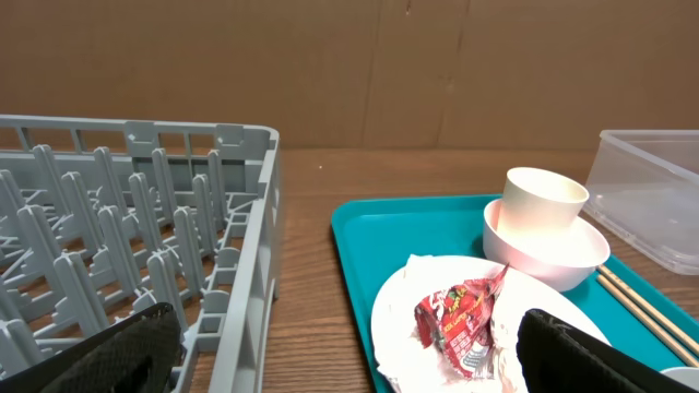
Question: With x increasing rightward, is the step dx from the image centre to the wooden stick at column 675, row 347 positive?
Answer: yes

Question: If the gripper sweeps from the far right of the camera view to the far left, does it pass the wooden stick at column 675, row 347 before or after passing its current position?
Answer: before

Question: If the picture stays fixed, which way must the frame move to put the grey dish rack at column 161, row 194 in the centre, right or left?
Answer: left

